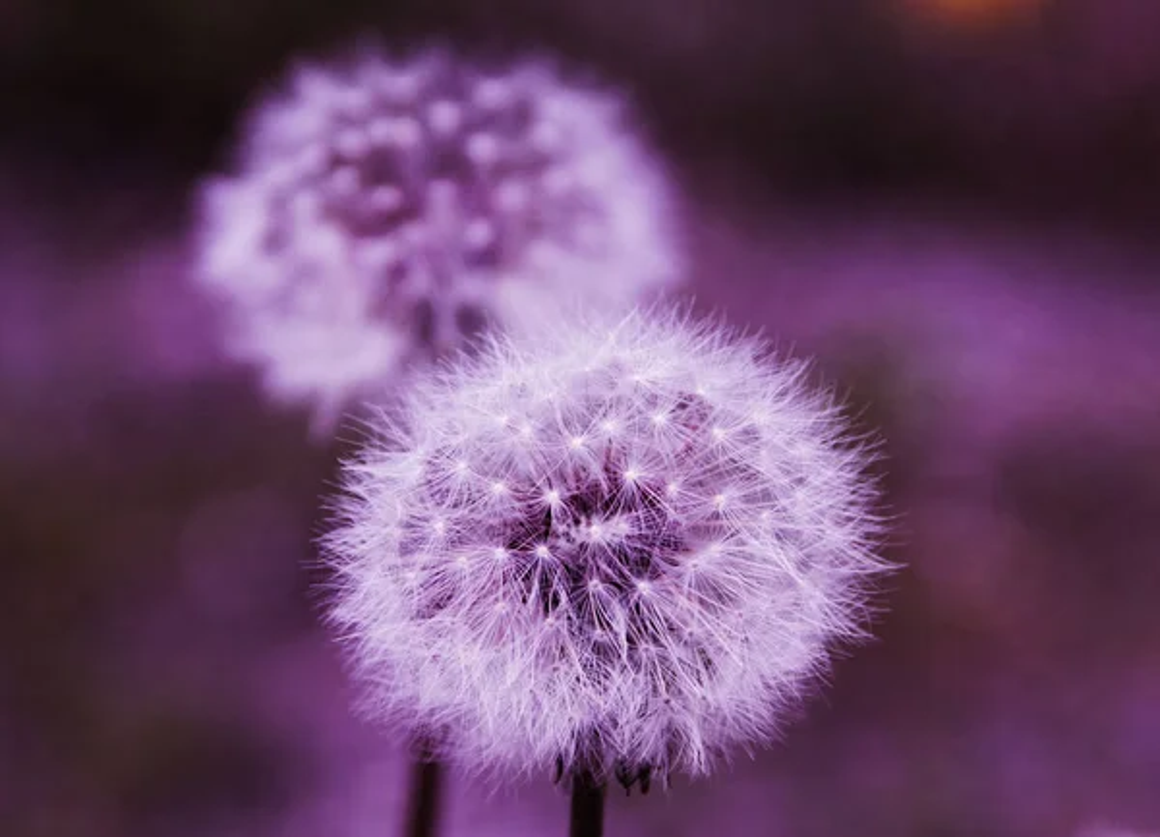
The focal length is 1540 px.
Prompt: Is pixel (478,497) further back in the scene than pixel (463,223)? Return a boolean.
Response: false

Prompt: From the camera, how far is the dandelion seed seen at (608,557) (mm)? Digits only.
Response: 118

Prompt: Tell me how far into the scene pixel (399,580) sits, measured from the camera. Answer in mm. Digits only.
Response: 124

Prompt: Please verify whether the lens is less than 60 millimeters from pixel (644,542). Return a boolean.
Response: false

